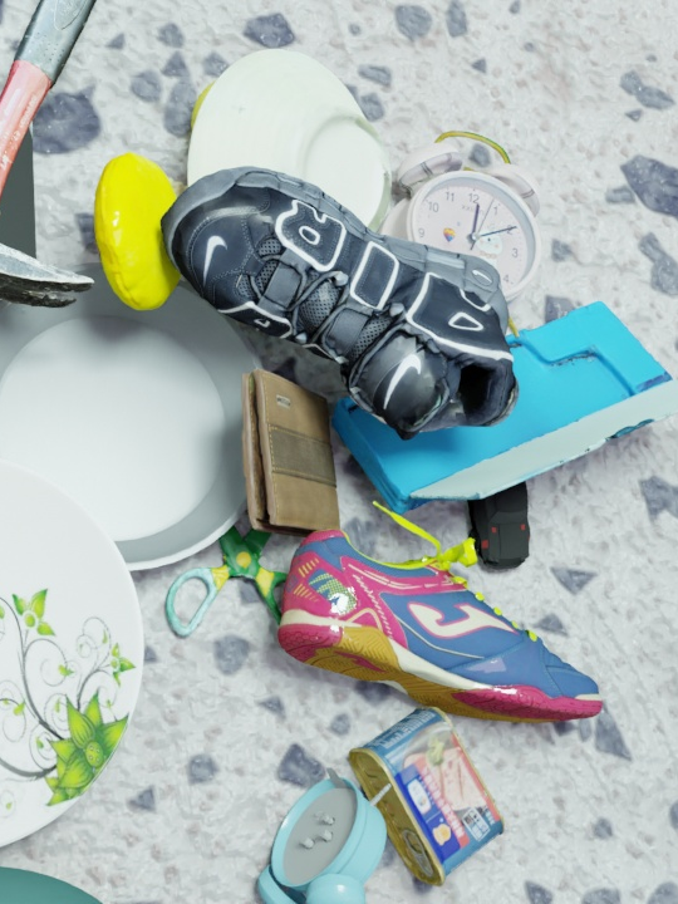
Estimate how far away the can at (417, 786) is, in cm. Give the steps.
Edge pixels: (387, 729), (463, 862)
Real size across the view ≈ 10.1 cm
Size in the image = √((463 - 387)² + (862 - 729)²) = 153 px
Focal length ≈ 1150 px
Depth = focal length · real size / size in the image = 1150 · 10.1 / 153 = 75.9 cm
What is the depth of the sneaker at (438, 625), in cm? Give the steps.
Edge pixels: (279, 641), (598, 686)
Real size across the view ≈ 21.1 cm
Size in the image = √((598 - 279)² + (686 - 641)²) = 322 px
Depth = focal length · real size / size in the image = 1150 · 21.1 / 322 = 75.4 cm
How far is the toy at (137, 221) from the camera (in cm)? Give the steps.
Edge pixels: (132, 152), (140, 310)
Real size across the view ≈ 9.7 cm
Size in the image = √((140 - 132)² + (310 - 152)²) = 158 px
Depth = focal length · real size / size in the image = 1150 · 9.7 / 158 = 70.6 cm
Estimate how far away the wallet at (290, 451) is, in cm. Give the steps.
Edge pixels: (280, 376), (294, 534)
Real size across the view ≈ 10.3 cm
Size in the image = √((294 - 280)² + (534 - 376)²) = 159 px
Depth = focal length · real size / size in the image = 1150 · 10.3 / 159 = 74.5 cm
